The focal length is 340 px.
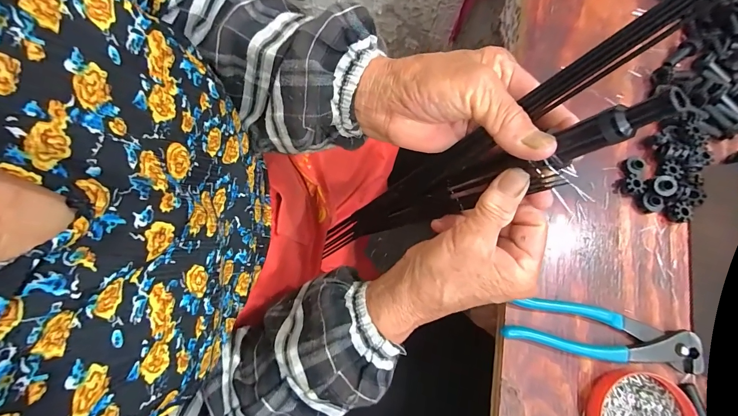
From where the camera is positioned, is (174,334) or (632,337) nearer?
(174,334)

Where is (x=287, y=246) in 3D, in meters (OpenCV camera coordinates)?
(-0.087, 0.041, 0.362)

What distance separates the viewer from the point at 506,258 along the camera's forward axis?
0.223 metres

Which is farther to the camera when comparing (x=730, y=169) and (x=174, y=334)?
(x=730, y=169)

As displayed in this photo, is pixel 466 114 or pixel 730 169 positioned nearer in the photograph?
pixel 466 114

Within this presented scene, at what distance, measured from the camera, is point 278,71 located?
9.23 inches

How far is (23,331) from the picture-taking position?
13.0cm

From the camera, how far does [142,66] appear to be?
179 mm

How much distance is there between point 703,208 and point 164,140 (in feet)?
1.450

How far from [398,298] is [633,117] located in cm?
16.3

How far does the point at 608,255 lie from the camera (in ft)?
1.018

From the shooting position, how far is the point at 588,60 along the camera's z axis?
0.176 metres

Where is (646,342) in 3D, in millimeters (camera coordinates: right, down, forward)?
(233, 113, 287)

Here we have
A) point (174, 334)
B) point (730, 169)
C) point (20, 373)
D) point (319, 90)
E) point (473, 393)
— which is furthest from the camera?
point (473, 393)

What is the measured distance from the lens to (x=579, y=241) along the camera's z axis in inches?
12.32

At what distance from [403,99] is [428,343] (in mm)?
460

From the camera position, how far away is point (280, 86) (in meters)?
0.238

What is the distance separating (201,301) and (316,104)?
0.149 m

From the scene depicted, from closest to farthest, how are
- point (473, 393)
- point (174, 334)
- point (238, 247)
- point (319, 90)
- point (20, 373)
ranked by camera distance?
point (20, 373), point (174, 334), point (319, 90), point (238, 247), point (473, 393)

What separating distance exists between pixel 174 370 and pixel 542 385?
0.271 m

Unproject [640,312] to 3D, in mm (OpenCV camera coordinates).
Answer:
(239, 92, 301)

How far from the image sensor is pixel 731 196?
1.030 feet

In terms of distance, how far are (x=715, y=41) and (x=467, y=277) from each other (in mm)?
407
